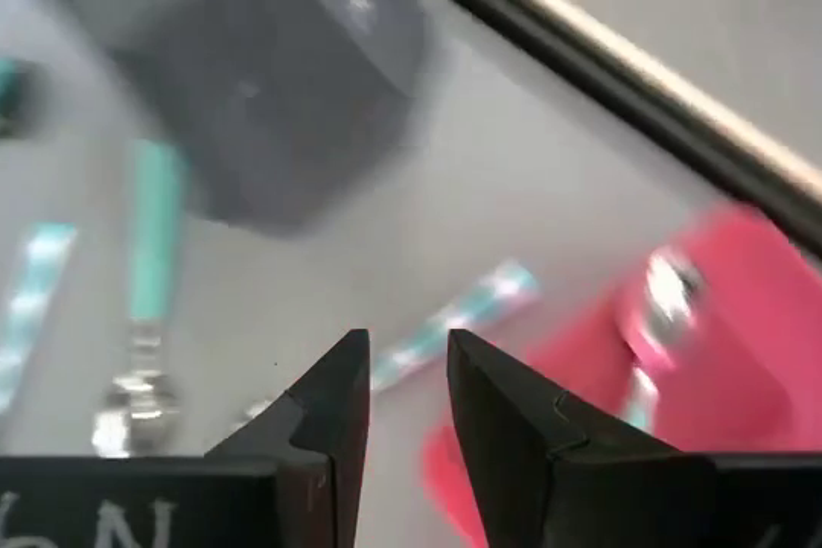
> Distance from the jaw tips to the teal-handled spoon at column 139, row 413 along the approach axis in centimeters? Use a full sentence.
The remaining forward travel before the fingers are even with the teal-handled spoon at column 139, row 413 is 13.7 centimeters.
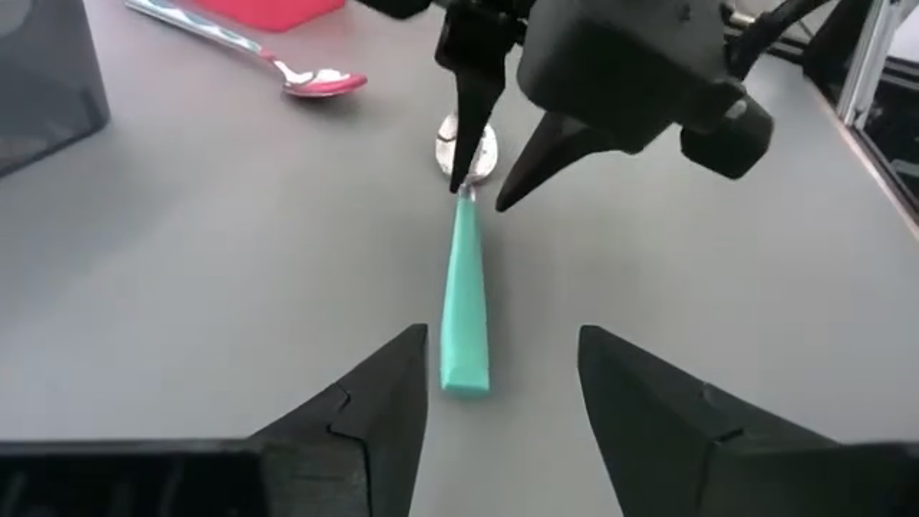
> Distance from the jaw tips to the teal handle at column 464, row 325 along the approach axis in centimeters? Use a full sentence.
The remaining forward travel before the fingers are even with the teal handle at column 464, row 325 is 7.1 centimeters.
